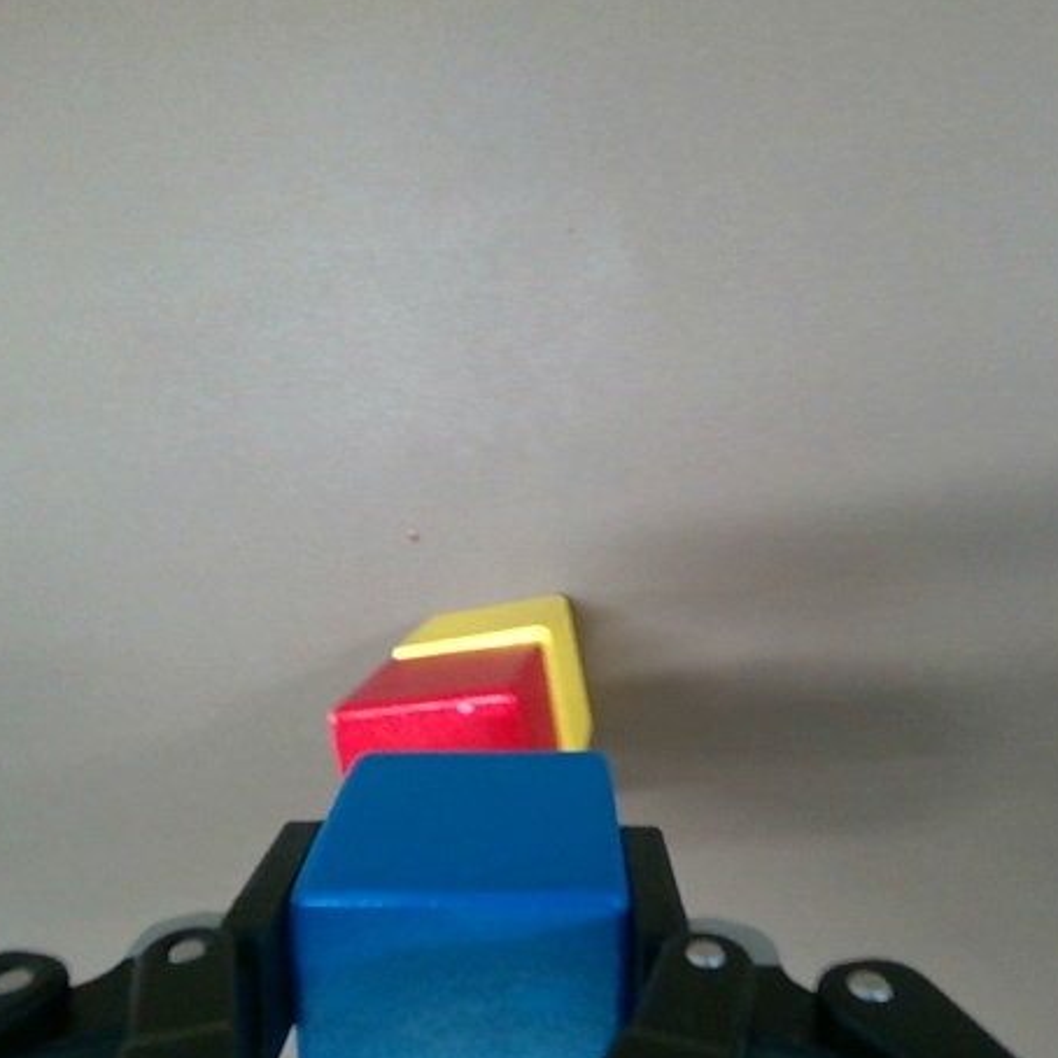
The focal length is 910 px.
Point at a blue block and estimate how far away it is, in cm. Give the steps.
Pixel: (455, 928)
Opposite edges: (292, 928), (625, 928)
Apparent size = 625 - 292 = 333 px
Actual size ≈ 4.7 cm
Depth = focal length × actual size / apparent size = 910 × 4.7 / 333 = 12.8 cm
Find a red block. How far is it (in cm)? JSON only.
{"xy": [446, 707], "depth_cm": 21.6}
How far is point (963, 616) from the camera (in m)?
0.293
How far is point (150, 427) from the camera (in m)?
0.321
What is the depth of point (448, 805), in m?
0.151
